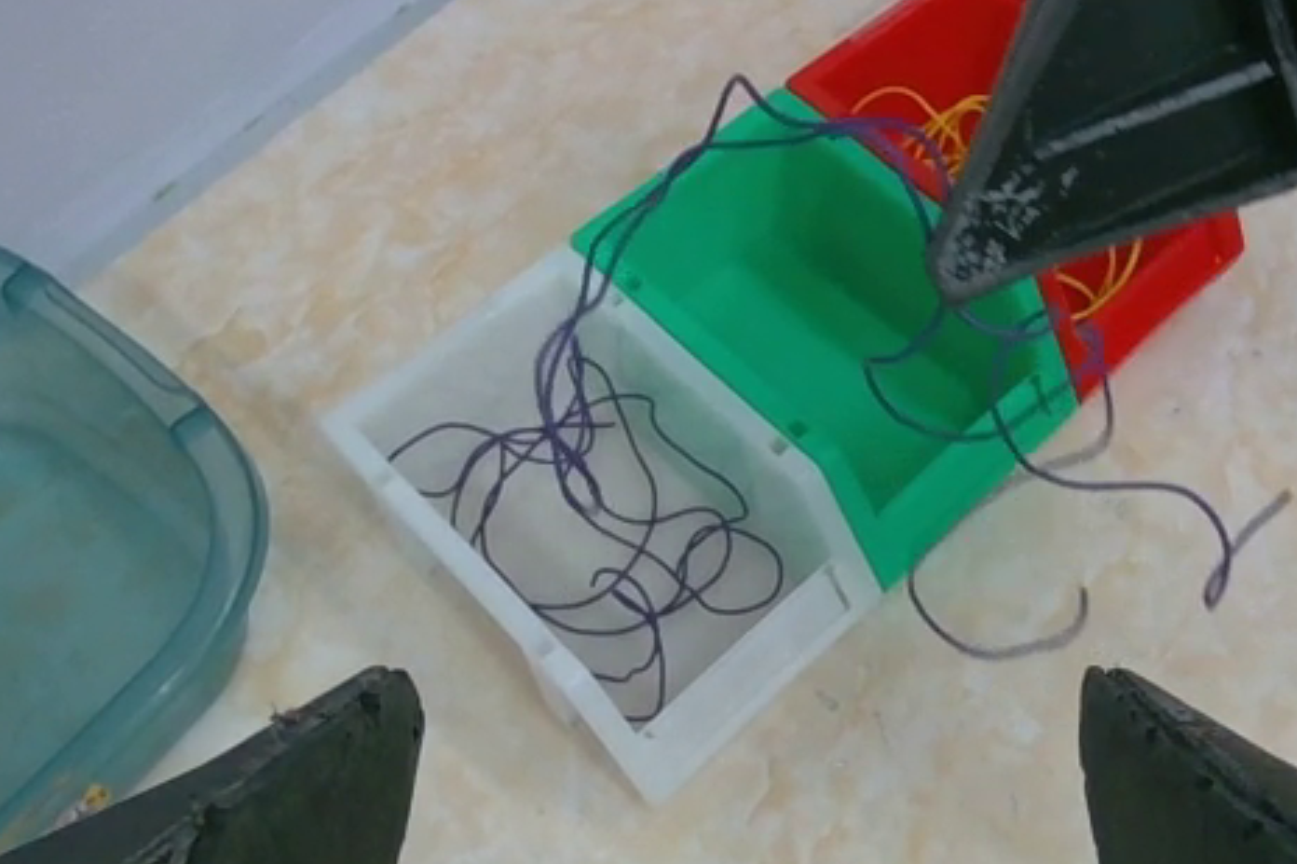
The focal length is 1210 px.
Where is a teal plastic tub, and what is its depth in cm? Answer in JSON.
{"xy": [770, 264], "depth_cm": 56.6}
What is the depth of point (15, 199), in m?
0.542
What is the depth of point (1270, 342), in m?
0.556
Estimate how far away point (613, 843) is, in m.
0.455
